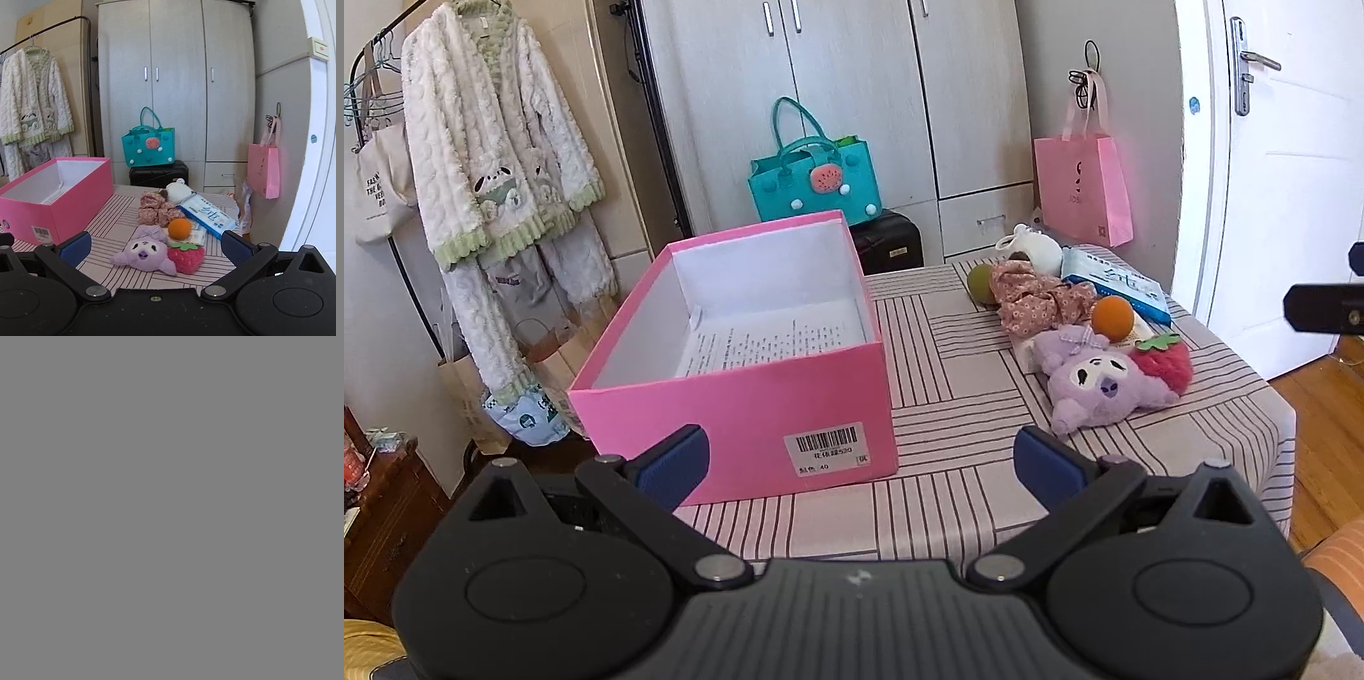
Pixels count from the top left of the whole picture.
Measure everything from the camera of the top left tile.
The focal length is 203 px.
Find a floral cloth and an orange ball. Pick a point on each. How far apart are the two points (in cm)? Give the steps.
Floral cloth: pixel (157, 211), depth: about 41.5 cm
Orange ball: pixel (179, 229), depth: about 36.9 cm
Offset across the image: about 4.9 cm
Depth offset = 41.5 - 36.9 = 4.6 cm
Total distance = sqrt(offset across the image^2 + depth offset^2) = sqrt(4.9^2 + 4.6^2) = 6.7 cm
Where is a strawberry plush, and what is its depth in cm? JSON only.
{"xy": [187, 257], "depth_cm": 31.2}
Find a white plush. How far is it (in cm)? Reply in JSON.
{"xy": [180, 191], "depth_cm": 48.0}
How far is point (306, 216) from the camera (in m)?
0.739
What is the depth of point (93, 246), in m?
0.386
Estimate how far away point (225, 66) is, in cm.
107.5
